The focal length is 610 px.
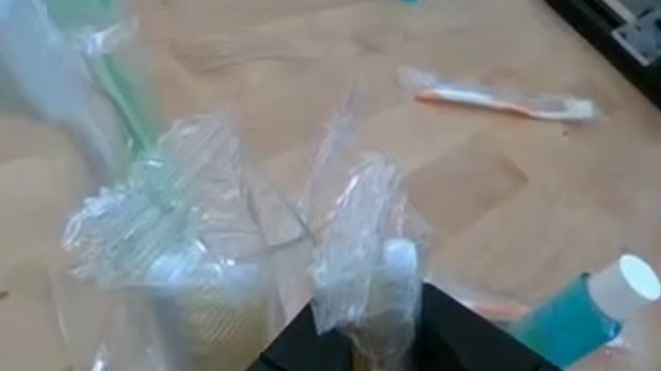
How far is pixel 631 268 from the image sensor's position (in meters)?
0.27

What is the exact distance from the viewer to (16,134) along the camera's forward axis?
0.904 feet

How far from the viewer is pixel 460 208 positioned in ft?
1.27

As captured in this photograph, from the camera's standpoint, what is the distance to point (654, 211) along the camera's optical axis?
49.7 centimetres

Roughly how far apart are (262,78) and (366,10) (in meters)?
0.15

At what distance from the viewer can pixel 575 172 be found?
477 mm

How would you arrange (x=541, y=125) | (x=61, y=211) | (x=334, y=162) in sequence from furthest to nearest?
1. (x=541, y=125)
2. (x=334, y=162)
3. (x=61, y=211)

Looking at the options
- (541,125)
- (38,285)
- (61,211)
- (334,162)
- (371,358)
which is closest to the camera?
(371,358)

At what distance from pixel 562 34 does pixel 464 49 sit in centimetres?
17.9

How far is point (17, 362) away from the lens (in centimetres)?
21.8

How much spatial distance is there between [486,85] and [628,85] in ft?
0.75

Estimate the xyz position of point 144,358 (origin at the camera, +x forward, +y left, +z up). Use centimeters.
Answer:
(23.9, 7.4, -6.9)

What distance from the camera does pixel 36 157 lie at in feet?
0.90

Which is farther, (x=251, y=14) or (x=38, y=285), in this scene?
(x=251, y=14)

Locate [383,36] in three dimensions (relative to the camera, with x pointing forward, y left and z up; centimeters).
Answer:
(47.1, -4.0, 11.4)

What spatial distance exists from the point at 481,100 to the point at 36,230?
0.34 m

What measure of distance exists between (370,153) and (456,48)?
7.19 inches

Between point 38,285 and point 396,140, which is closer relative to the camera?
point 38,285

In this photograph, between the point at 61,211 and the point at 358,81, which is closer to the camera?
the point at 61,211

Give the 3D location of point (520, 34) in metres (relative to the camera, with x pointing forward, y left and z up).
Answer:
(0.589, -0.182, 0.144)

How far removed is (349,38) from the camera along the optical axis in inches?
17.60

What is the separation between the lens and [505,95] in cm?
50.3

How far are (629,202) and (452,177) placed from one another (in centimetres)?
18.2
